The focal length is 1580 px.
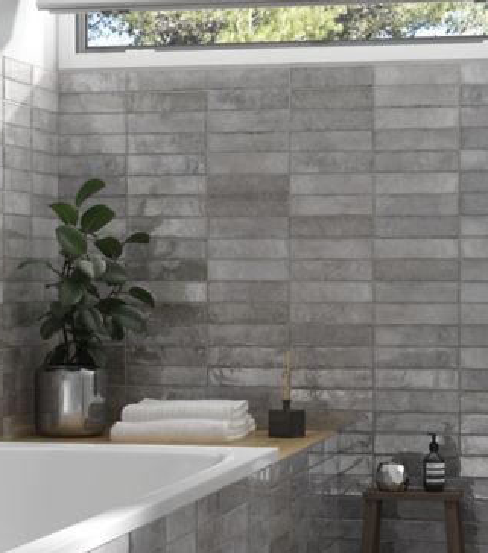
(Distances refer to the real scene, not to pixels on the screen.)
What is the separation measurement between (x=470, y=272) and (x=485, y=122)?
456 mm

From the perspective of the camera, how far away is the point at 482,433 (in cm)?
479

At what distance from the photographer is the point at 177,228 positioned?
4972 millimetres

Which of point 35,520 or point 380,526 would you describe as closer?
point 35,520

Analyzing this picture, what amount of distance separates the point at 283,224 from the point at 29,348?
875 millimetres

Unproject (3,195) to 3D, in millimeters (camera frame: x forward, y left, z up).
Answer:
(4598, 704, 238)

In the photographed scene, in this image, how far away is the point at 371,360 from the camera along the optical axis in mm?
4850

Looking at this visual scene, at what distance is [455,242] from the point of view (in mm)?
4803

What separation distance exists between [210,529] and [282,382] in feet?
4.81

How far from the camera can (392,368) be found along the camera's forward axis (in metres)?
4.84

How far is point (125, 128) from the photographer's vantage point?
16.4 feet

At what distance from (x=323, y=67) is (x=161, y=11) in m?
0.56

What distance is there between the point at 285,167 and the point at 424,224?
47 centimetres

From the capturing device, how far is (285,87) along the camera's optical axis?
491 cm

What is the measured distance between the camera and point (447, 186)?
15.8ft

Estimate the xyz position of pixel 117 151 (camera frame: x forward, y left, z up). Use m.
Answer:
(5.01, 0.40, 0.40)

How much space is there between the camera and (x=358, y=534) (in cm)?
488

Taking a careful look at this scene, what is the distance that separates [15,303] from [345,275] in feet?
3.32

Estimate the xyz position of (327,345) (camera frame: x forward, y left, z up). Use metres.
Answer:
(4.88, -0.26, -0.21)

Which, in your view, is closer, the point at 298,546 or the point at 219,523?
the point at 219,523
